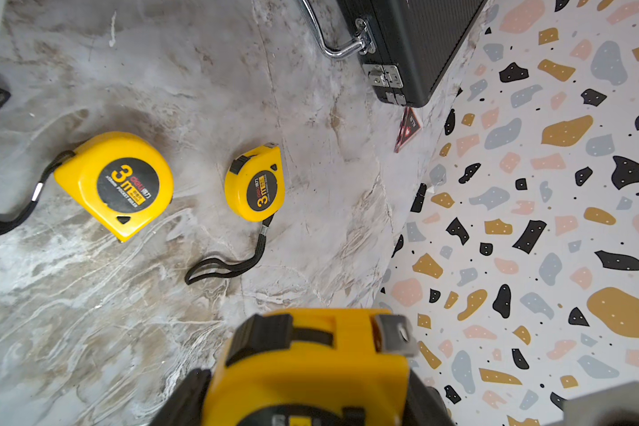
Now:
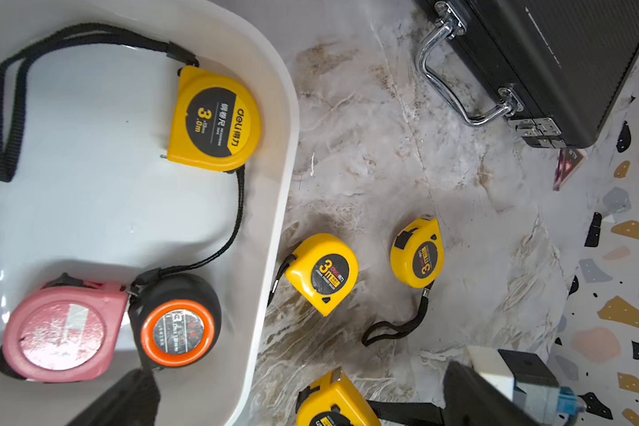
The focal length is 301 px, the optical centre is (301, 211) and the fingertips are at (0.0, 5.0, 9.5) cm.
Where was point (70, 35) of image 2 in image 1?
out of view
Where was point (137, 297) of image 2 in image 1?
out of view
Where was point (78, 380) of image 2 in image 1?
out of view
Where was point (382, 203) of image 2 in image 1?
[219, 117]
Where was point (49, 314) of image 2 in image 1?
out of view
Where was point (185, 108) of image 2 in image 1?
out of view
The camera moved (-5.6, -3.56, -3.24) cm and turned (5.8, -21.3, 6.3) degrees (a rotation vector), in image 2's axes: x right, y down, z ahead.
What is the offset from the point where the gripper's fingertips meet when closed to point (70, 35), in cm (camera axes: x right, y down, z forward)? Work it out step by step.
In image 1: out of view, so can't triangulate
Estimated depth ≈ 16.8 cm
Right of the camera ≈ -12.8 cm
Down from the camera ≈ -9.2 cm
From the fingertips = (right, down, depth) - fingertips = (-12.8, -9.2, 16.8) - (0.0, 5.0, 9.5) = (-12.8, -14.2, 7.3) cm
Is that point where the fingertips would close? no
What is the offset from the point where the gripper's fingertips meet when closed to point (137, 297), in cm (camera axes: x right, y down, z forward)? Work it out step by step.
In image 1: out of view, so can't triangulate
Estimated depth ≈ 20.0 cm
Right of the camera ≈ -10.8 cm
Down from the camera ≈ 5.3 cm
From the fingertips = (right, down, depth) - fingertips = (-10.8, 5.3, 20.0) - (0.0, 5.0, 9.5) = (-10.8, 0.3, 10.5) cm
Is that point where the fingertips would close? no
